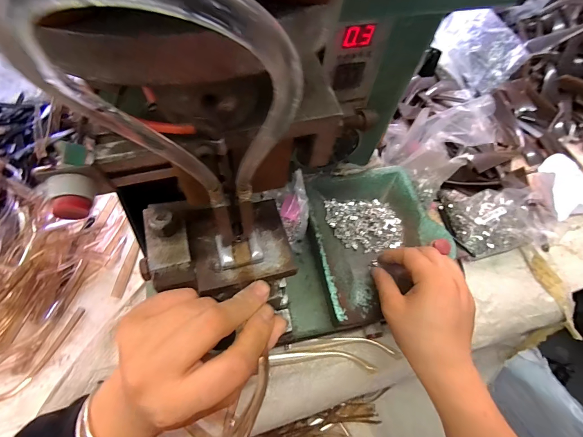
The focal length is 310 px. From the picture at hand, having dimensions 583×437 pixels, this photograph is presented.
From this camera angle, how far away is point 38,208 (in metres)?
0.420

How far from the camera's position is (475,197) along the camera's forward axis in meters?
0.498

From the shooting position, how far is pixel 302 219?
393 mm

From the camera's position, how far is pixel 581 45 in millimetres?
645

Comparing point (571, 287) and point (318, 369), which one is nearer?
point (318, 369)

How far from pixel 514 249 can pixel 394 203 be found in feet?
0.711

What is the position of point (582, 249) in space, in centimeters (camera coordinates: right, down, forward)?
(46.1, 4.8, 52.8)

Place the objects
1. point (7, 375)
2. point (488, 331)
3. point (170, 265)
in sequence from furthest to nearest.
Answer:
1. point (488, 331)
2. point (7, 375)
3. point (170, 265)

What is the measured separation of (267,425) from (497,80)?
702 mm

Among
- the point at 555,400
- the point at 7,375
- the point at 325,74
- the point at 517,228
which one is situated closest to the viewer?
the point at 325,74

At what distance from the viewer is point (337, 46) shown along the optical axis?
0.251m

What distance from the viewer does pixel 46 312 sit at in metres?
0.376

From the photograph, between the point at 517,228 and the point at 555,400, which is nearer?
the point at 517,228

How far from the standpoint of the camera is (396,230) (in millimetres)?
412

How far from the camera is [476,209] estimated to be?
486 mm

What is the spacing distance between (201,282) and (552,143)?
72.8 centimetres

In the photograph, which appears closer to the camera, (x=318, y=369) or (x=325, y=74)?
(x=325, y=74)

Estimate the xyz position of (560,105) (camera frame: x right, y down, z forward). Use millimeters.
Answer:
(552, -235, 672)

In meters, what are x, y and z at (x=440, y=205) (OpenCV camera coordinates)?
(0.237, -0.021, 0.514)

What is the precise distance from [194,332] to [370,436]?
38.4 cm

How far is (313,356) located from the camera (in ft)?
1.271

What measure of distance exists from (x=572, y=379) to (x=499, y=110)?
5.807 feet

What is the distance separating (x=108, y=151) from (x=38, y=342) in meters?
0.341
